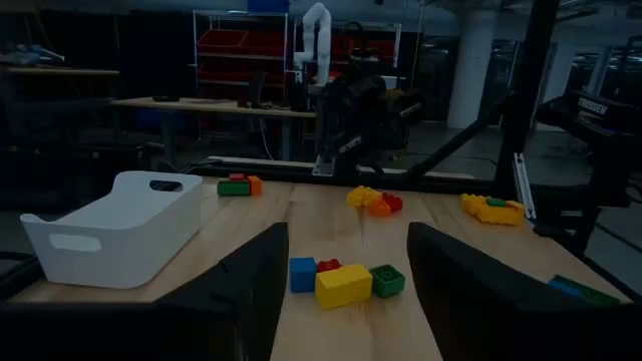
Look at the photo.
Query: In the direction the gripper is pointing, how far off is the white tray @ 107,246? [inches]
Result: 8.1 inches
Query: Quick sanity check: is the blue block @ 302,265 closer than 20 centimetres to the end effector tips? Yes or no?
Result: no
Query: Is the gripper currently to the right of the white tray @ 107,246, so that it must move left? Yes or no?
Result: yes
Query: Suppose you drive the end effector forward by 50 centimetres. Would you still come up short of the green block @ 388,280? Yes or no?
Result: no
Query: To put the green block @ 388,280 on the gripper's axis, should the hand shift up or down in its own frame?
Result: down
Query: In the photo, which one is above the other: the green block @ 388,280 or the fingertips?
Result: the fingertips
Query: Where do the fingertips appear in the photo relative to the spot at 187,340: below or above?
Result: above
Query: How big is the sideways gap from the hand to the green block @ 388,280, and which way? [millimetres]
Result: 66 millimetres right
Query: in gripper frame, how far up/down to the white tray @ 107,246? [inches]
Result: 5.0 inches down
